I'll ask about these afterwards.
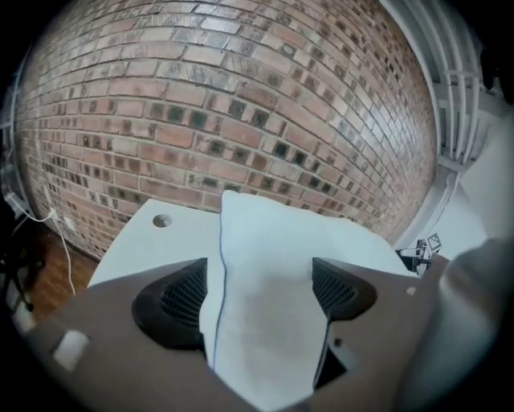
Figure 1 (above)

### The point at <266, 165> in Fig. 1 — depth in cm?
38.1

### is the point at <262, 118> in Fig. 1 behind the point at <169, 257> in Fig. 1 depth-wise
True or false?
True

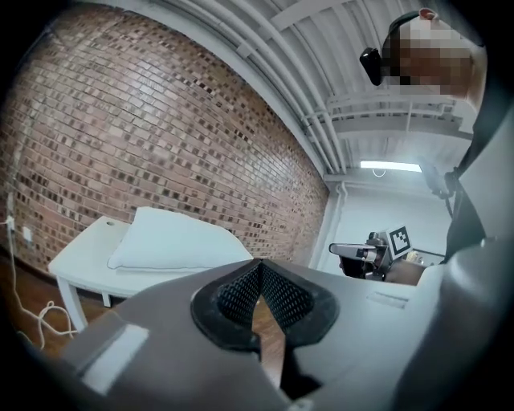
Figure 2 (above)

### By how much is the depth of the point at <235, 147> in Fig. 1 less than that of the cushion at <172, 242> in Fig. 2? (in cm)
10.9

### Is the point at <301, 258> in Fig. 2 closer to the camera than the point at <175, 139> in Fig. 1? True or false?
False

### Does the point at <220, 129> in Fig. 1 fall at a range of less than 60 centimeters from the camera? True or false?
True

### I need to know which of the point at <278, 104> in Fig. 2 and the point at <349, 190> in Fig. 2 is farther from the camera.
point at <349, 190> in Fig. 2

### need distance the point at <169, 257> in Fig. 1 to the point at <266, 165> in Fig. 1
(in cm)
37.3

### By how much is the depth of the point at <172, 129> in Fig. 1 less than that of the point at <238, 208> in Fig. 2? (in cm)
93.2

